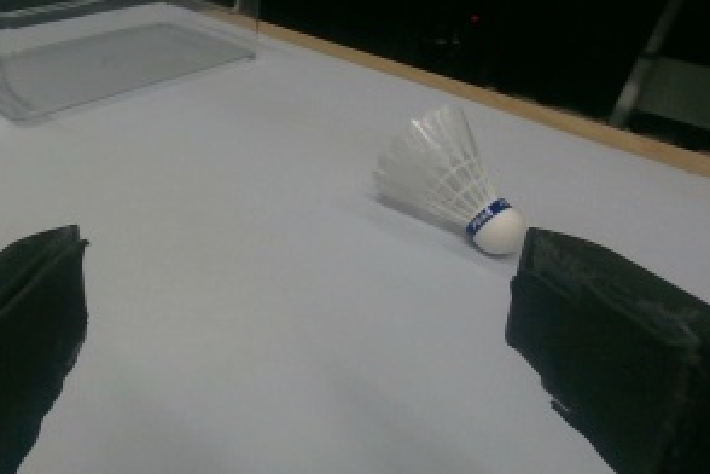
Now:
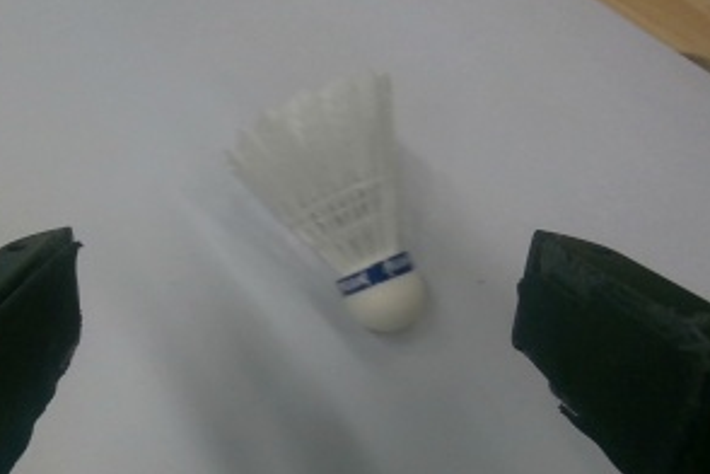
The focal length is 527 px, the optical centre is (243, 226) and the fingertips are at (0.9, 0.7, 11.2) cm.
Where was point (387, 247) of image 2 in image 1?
[490, 197]
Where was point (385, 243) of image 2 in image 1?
[488, 195]
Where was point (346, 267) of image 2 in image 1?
[468, 216]
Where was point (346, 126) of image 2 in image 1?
[445, 133]
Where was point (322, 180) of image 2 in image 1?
[438, 167]
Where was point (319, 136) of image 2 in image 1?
[430, 142]
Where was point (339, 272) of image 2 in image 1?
[464, 221]
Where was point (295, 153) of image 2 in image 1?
[418, 156]
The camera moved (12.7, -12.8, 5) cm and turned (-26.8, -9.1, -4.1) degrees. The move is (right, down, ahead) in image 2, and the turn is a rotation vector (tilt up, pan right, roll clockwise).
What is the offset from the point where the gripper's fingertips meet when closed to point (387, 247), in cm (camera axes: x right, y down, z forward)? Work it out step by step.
Same point in image 1: (490, 197)
Lens distortion: small
With the camera's turn undone = (490, 197) rotated by (26.8, 9.1, 4.1) degrees = (664, -69)
Disparity in y = -69 - 247 = -316 px
Pixels from centre = -69 - 226 = -295 px
Depth = (focal length * move down - pixels from centre * move ahead) / disparity = (527 * (-12.8) - (-295) * 5) / (-316) = (-6745.6 - (-1475)) / (-316) = -5270.6 / (-316) = 16.7 cm
Right of the camera = (x - centre x) * depth / focal length = (387 - 243) * 16.7 / 527 = 4.6 cm
Down from the camera = (y - centre y) * depth / focal length = (247 - 226) * 16.7 / 527 = 0.7 cm
Offset = (right, down, depth) - fingertips = (4.6, 0.7, 16.7) - (0.9, 0.7, 11.2) = (3.7, 0.0, 5.5) cm
Between the fingers? no
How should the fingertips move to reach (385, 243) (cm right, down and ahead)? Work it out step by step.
Same point in image 1: (488, 195)
Lens distortion: small
With the camera's turn undone = (488, 195) rotated by (26.8, 9.1, 4.1) degrees = (662, -72)
Disparity in y = -72 - 243 = -315 px
Pixels from centre = -72 - 226 = -298 px
Depth = (focal length * move down - pixels from centre * move ahead) / disparity = (527 * (-12.8) - (-298) * 5) / (-315) = (-6745.6 - (-1490)) / (-315) = -5255.6 / (-315) = 16.7 cm
Right of the camera = (x - centre x) * depth / focal length = (385 - 243) * 16.7 / 527 = 4.5 cm
Down from the camera = (y - centre y) * depth / focal length = (243 - 226) * 16.7 / 527 = 0.5 cm
Offset = (right, down, depth) - fingertips = (4.5, 0.5, 16.7) - (0.9, 0.7, 11.2) = (3.6, -0.2, 5.5) cm
Between the fingers? no
